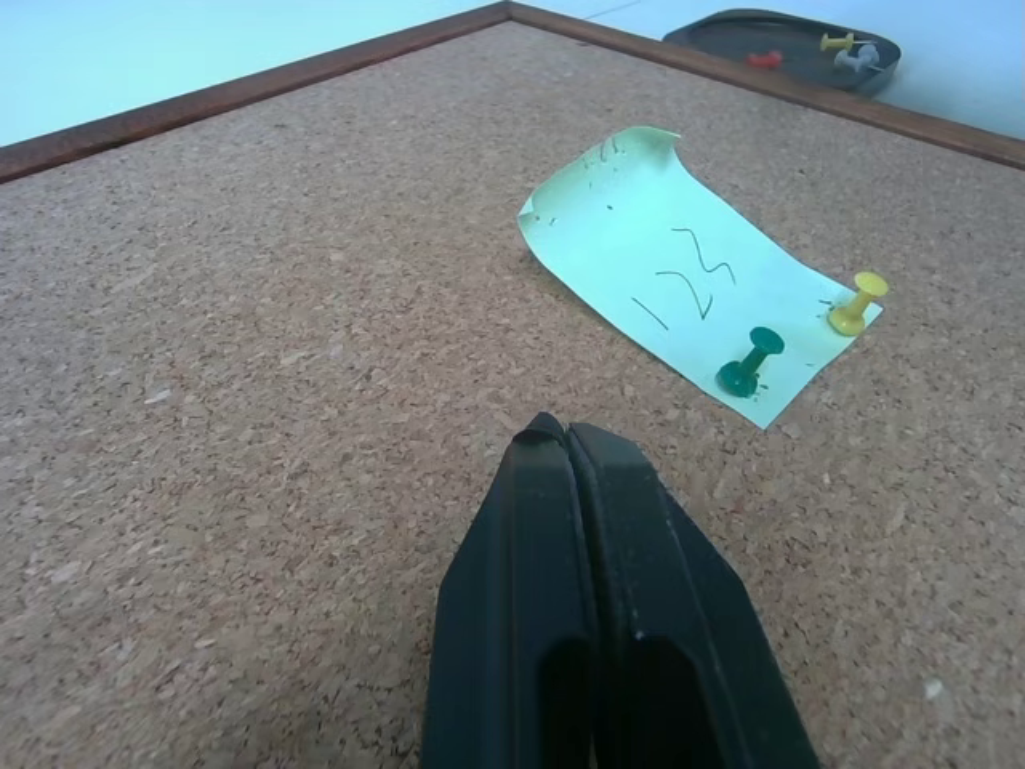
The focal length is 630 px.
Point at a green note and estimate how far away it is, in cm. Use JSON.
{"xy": [649, 247], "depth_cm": 15.1}
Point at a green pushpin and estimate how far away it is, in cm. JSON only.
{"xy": [739, 377], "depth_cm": 12.4}
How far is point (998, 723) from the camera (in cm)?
8.3
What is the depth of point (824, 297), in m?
0.145
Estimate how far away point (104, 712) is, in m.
0.080
